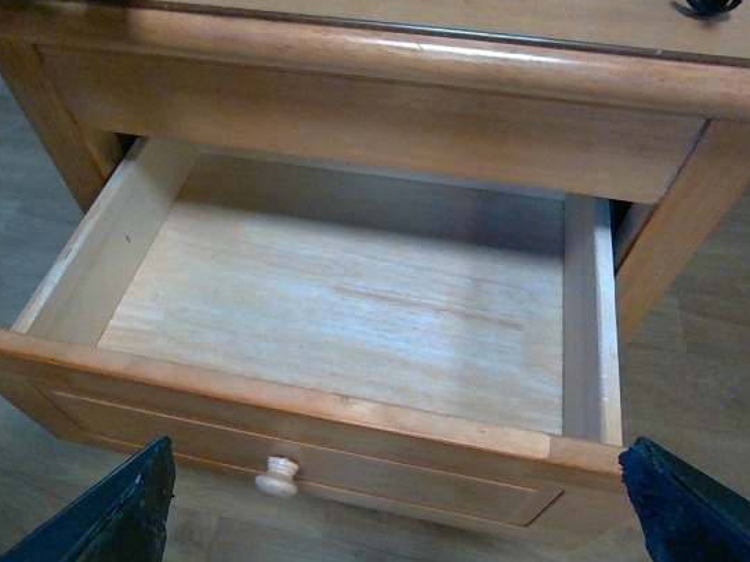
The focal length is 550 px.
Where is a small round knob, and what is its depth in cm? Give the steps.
Position in the image: (276, 475)
Edges: (274, 495), (279, 455)
Size in pixels = √((279 - 274)² + (495 - 455)²) = 40 px
Actual size ≈ 2.2 cm
Depth = focal length × actual size / size in pixels = 550 × 2.2 / 40 = 30.2 cm
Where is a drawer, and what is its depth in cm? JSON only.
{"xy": [111, 253], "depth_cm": 39.2}
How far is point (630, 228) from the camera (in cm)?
34.3
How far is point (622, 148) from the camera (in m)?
0.290
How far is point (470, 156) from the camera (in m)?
0.316
